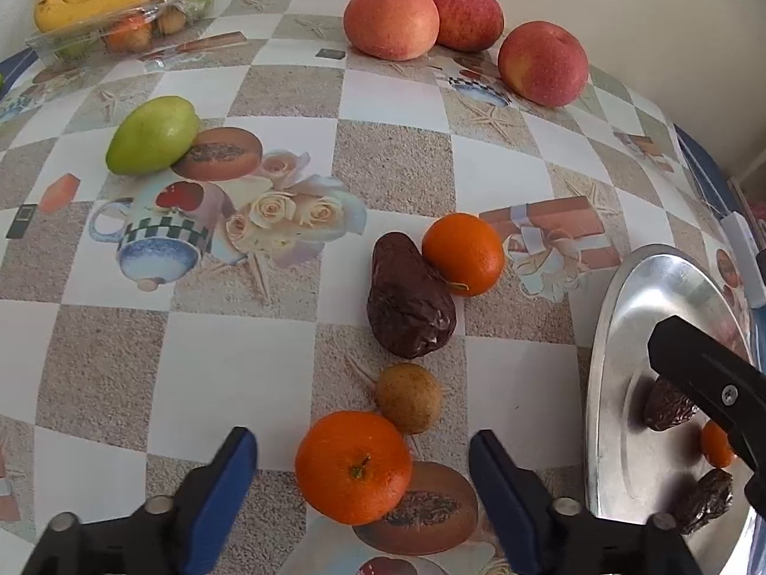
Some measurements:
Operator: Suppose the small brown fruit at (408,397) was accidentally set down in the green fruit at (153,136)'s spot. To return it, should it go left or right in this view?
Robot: right
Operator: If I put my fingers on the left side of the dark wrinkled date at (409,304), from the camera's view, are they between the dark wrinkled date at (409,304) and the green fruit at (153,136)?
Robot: yes
